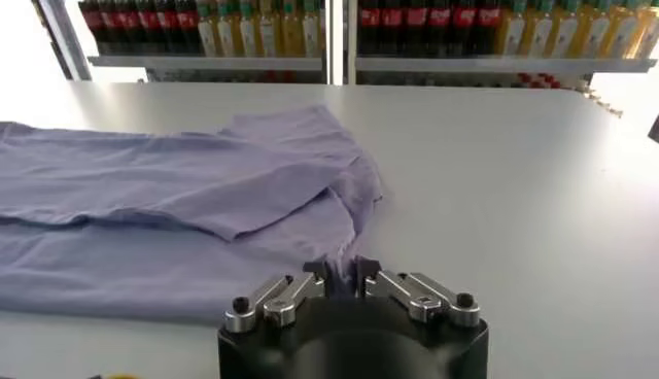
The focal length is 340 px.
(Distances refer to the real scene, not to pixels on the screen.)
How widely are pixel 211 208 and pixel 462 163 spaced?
297 millimetres

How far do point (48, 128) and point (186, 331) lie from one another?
503 mm

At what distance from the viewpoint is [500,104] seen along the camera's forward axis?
566 mm

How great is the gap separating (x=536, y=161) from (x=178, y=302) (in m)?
0.421

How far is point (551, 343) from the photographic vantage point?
0.227 m

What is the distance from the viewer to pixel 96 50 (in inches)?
49.89

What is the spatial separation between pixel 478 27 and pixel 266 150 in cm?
92.1

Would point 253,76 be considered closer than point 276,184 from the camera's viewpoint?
No

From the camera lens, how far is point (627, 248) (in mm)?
296

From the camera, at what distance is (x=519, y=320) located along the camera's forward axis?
24.2cm

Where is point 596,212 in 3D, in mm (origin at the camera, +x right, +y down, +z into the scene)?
(262, 19, 336)

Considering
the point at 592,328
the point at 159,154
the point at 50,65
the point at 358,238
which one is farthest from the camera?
the point at 50,65

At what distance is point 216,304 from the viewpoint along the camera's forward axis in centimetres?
26.3

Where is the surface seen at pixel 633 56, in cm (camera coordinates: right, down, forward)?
(88.8, -40.5, 100.1)

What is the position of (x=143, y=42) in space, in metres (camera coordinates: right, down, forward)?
(-0.678, -0.539, 1.212)

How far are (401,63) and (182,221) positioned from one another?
0.972 metres

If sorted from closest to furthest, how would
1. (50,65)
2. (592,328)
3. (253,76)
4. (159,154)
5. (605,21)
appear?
(592,328), (159,154), (605,21), (253,76), (50,65)

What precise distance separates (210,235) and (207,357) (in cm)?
10.7

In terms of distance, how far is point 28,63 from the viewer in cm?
205.5

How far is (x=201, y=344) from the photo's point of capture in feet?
0.754

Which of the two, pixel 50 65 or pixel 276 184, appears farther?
pixel 50 65

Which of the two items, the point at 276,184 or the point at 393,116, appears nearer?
the point at 276,184

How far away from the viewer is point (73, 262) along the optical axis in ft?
0.946
